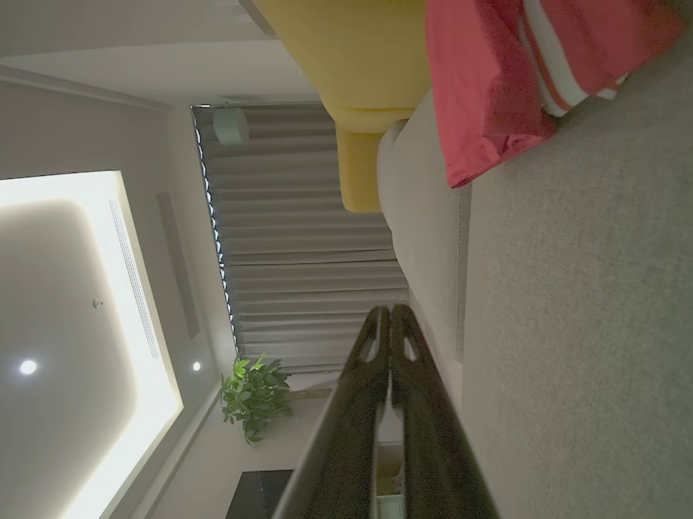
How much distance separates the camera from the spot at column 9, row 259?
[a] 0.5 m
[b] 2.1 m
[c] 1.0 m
b
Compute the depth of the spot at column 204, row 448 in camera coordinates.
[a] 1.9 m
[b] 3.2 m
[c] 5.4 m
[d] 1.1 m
b
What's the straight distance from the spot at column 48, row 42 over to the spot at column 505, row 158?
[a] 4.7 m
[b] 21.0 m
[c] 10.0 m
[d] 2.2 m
d
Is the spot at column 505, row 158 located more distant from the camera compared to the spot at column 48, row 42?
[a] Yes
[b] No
b
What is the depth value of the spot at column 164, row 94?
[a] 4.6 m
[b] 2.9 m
b
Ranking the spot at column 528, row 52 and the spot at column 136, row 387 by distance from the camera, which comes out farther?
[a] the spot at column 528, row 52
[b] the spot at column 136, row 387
b
